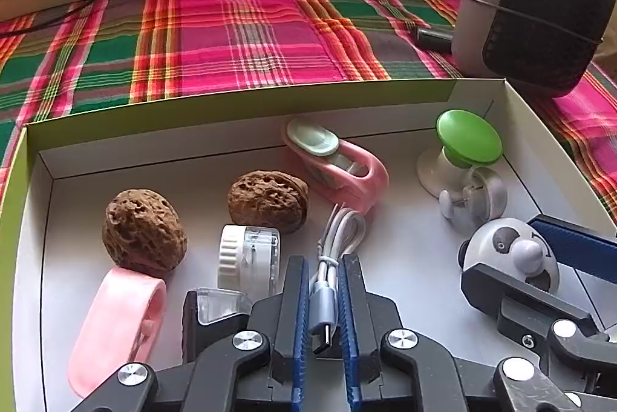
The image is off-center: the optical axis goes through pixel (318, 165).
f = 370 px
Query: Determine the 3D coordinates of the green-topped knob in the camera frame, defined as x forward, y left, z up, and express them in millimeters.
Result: (156, -66, 14)
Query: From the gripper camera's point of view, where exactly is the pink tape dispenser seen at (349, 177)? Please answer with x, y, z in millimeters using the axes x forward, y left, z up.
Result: (144, -11, -2)
